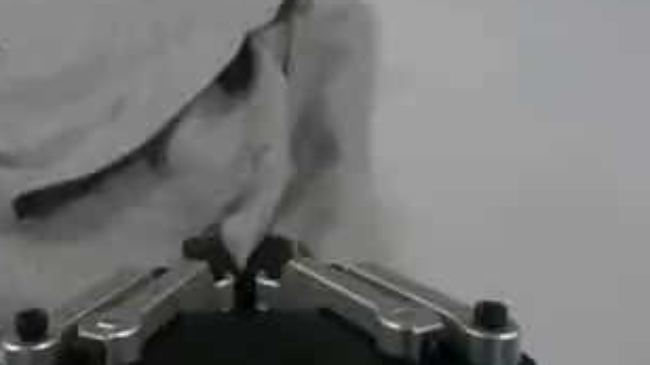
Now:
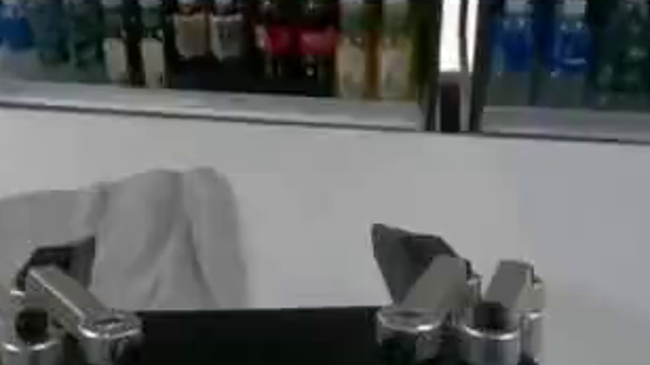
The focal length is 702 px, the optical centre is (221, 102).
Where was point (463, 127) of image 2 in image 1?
out of view
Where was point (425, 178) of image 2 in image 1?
out of view
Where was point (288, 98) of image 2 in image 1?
out of view
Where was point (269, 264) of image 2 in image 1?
out of view
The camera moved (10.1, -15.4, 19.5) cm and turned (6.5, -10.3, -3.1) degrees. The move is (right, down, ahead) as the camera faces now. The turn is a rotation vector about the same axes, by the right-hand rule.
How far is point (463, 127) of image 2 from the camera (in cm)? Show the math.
Same point in image 1: out of view, so can't triangulate
Estimated depth ~ 107.8 cm
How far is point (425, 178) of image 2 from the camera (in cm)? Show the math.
Same point in image 1: out of view, so can't triangulate
Estimated depth ~ 34.9 cm
